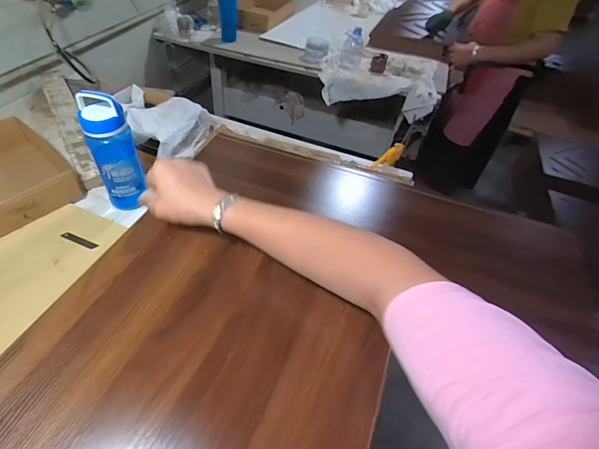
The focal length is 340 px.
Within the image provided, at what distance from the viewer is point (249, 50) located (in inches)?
61.66

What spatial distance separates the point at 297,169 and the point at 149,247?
0.677m

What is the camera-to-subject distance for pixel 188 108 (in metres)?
0.979

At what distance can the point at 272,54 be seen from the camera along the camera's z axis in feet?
5.124

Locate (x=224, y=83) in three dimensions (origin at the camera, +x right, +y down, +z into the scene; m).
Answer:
(-0.470, -0.878, 2.042)

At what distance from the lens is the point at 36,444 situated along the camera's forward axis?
0.263m

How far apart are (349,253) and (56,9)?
1411 millimetres

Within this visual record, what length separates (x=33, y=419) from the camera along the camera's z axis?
27.5 cm

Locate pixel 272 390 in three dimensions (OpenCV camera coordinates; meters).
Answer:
(-0.027, 0.160, 0.323)

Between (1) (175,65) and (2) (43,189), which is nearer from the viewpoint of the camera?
(2) (43,189)

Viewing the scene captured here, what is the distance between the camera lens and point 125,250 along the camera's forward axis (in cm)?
40.6

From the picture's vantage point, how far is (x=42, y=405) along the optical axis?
283 mm

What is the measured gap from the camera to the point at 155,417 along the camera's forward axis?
0.291 m

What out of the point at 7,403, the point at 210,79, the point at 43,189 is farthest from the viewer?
the point at 210,79

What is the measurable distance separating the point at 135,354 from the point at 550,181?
2.245 metres

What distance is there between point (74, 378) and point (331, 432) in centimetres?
24.7

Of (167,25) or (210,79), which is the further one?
(210,79)

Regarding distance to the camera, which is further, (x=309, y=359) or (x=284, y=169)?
(x=284, y=169)

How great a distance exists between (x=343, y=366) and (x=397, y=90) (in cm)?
133.3

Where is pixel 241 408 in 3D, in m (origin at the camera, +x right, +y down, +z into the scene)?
(-0.055, 0.172, 0.310)

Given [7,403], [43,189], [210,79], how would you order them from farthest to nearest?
[210,79] → [43,189] → [7,403]

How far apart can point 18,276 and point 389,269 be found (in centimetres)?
76.3

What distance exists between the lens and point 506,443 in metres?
0.203
